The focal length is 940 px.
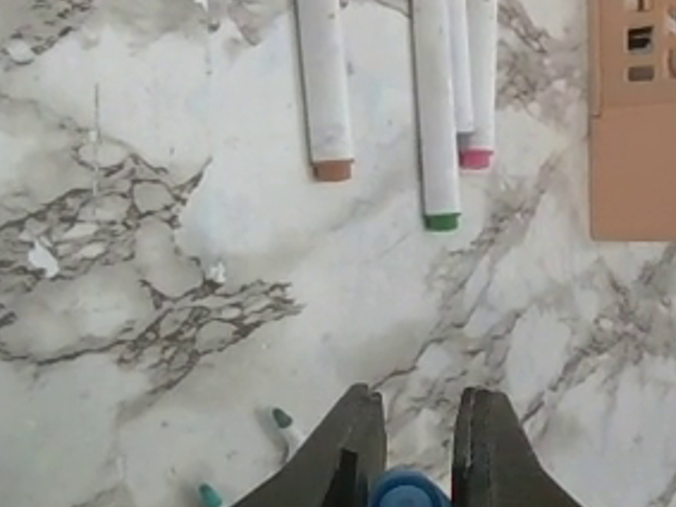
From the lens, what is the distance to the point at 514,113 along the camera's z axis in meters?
0.410

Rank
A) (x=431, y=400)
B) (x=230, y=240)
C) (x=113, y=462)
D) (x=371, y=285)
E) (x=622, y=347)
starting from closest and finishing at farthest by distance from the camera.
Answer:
1. (x=113, y=462)
2. (x=230, y=240)
3. (x=371, y=285)
4. (x=431, y=400)
5. (x=622, y=347)

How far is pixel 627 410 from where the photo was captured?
52.9 centimetres

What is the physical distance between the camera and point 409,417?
0.348 meters

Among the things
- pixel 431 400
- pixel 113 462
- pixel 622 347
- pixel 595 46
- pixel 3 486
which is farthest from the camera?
pixel 622 347

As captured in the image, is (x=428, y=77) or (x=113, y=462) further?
(x=428, y=77)

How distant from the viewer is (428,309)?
1.173 feet

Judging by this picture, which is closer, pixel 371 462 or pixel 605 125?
pixel 371 462

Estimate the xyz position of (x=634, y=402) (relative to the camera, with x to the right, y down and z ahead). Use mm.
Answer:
(175, 89, 536)

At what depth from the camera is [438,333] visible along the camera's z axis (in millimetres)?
363

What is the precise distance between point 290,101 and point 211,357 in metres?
0.082

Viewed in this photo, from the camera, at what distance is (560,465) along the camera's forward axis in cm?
45.6

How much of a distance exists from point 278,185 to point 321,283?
36mm

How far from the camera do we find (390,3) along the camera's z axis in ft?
1.095

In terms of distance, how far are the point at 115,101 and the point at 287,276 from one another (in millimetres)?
78

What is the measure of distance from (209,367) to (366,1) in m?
0.137

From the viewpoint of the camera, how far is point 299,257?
0.980 ft

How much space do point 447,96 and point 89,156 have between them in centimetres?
15.0

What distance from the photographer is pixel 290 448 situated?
289 millimetres

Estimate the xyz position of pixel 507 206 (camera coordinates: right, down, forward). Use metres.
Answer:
(0.074, -0.020, 0.406)

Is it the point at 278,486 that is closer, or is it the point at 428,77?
the point at 278,486

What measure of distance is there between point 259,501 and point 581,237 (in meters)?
0.394

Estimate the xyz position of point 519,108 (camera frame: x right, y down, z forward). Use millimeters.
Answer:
(81, -64, 412)
